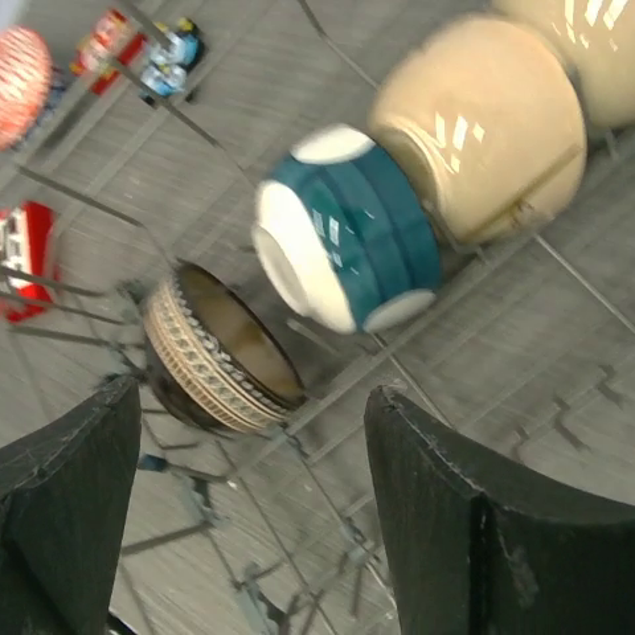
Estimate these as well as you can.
With respect to the gripper tips, the lateral displacement of the brown bowl at (x=225, y=363) is 1.6 cm left.
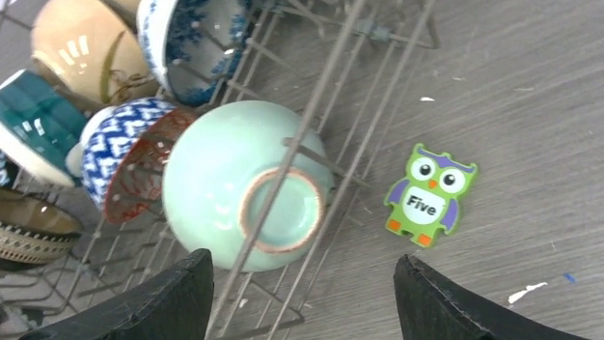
With respect to the gripper tips, the lateral displacement of the mint green bowl at (x=230, y=150) is 4.4 cm left.
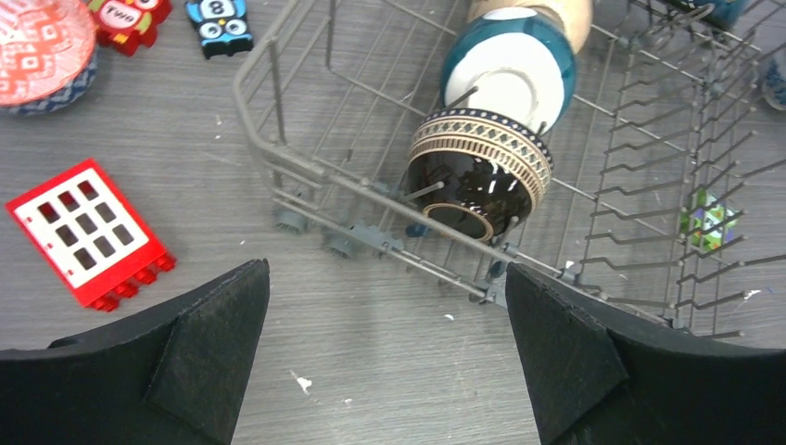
With respect to the gripper tips, the lateral displacement of the blue-white bowl at (x=509, y=57) is 8.9 cm right.
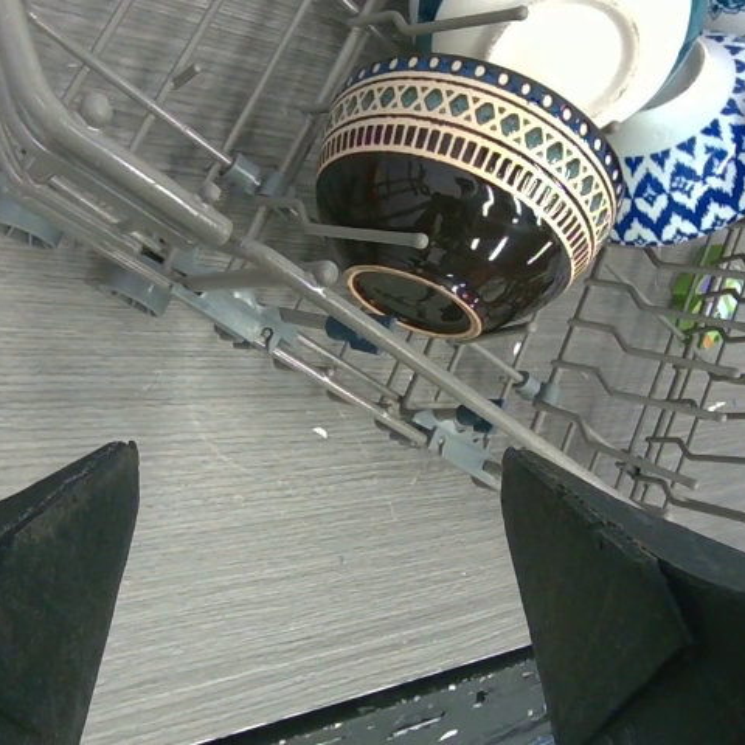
With respect to the gripper tips, the lateral displacement of the blue-white zigzag bowl at (x=705, y=163) is 17.1 cm right.
